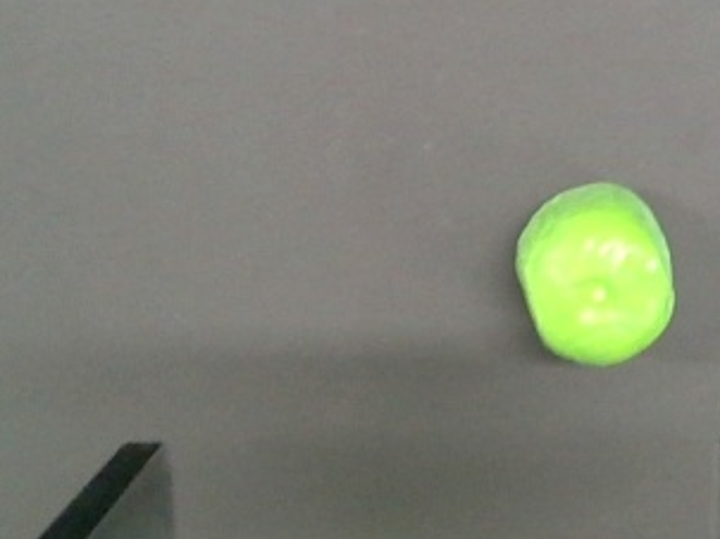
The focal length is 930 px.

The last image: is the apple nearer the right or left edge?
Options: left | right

right

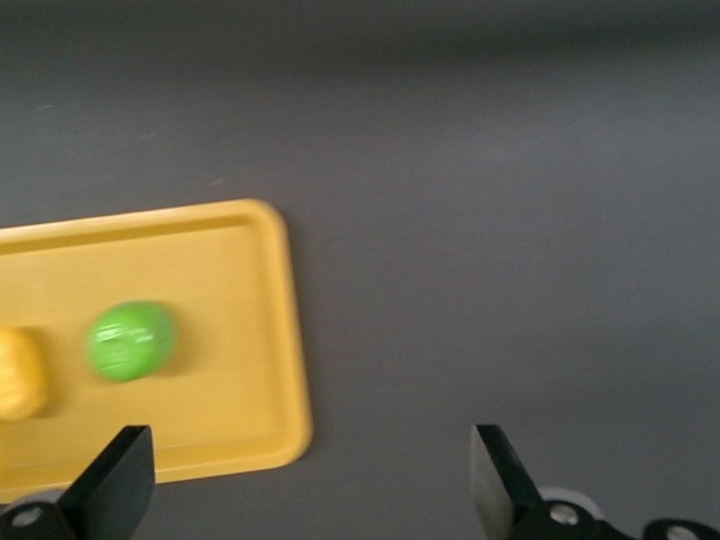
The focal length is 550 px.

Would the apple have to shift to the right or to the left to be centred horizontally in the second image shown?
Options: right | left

right

